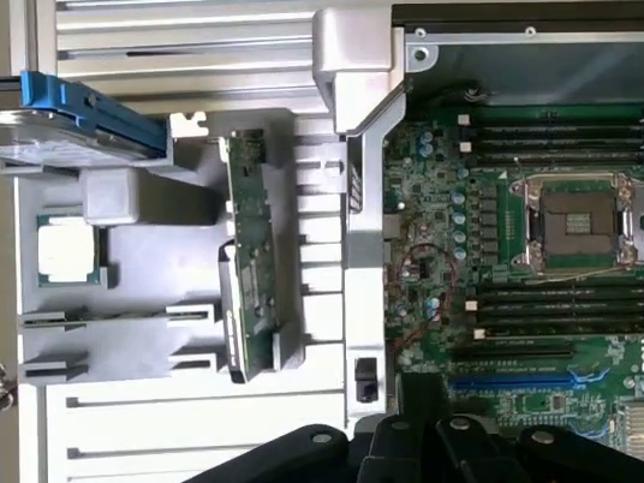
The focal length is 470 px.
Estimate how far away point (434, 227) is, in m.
0.361
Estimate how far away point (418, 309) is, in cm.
35.9
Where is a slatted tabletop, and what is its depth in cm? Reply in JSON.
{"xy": [182, 15], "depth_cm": 38.2}
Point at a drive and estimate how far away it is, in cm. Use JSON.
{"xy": [61, 132], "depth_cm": 25.2}
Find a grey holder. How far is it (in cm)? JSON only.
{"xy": [133, 200], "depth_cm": 23.3}
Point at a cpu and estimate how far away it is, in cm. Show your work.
Pixel: (66, 251)
Opposite edges: (68, 216), (68, 282)
Size in the image = 282 - 216 = 66 px
Physical size ≈ 5.0 cm
Distance from the camera = focal length × physical size / size in the image = 470 × 5.0 / 66 = 35.6 cm
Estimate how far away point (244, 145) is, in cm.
30.8
